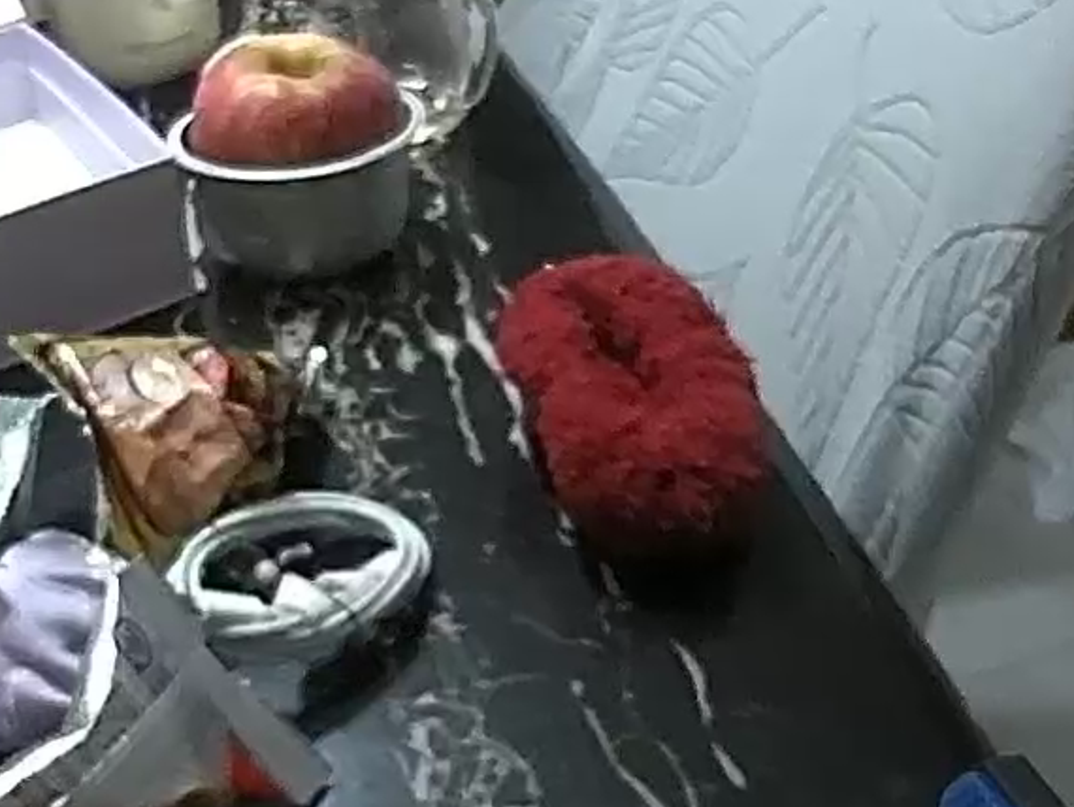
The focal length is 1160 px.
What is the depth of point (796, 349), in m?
0.51
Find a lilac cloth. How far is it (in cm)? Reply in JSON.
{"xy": [17, 642], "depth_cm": 26.1}
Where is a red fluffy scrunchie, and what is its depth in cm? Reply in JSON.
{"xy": [647, 419], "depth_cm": 30.1}
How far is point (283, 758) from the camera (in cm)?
25.4
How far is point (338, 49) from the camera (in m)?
0.42
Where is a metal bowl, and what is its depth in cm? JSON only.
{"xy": [332, 215], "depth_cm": 40.6}
